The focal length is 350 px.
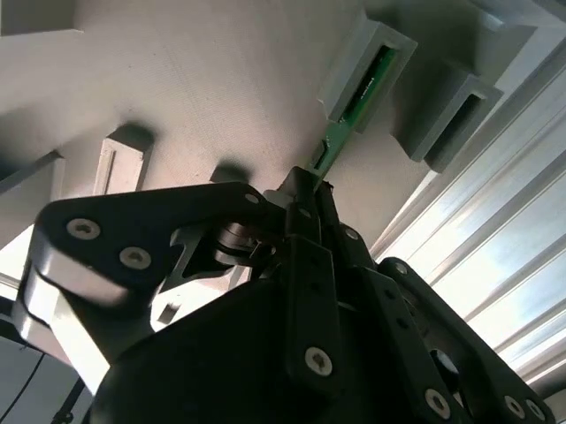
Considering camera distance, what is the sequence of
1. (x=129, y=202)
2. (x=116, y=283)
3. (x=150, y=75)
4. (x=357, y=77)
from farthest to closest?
1. (x=150, y=75)
2. (x=357, y=77)
3. (x=129, y=202)
4. (x=116, y=283)

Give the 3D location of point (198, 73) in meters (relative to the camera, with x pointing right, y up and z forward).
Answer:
(-0.034, 0.055, 0.143)

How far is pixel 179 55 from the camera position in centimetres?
13.9

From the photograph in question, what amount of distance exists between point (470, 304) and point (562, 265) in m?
0.05

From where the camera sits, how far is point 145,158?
0.16 metres

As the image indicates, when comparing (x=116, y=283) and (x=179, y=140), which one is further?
(x=179, y=140)

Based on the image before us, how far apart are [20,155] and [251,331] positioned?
0.16 metres

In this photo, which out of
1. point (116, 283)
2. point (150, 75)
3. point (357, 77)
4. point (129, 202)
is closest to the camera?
point (116, 283)

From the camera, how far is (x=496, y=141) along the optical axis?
0.519ft

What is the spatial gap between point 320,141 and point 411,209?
63 millimetres

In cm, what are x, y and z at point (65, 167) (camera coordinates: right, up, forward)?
(-10.5, 2.0, 16.8)

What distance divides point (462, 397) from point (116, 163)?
155 millimetres

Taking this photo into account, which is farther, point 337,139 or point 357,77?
point 337,139

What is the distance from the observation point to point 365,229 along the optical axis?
0.18 metres

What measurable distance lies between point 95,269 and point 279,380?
4.1 cm

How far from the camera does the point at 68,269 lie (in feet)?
0.22

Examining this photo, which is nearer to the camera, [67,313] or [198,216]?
[67,313]

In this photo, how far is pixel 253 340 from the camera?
72 mm

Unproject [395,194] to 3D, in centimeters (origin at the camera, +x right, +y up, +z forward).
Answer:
(5.5, 0.7, 16.8)

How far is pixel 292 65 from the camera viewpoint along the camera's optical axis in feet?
0.46

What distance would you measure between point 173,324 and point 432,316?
7.9 centimetres

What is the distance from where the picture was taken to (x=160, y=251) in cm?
8.0

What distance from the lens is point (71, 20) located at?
133 millimetres
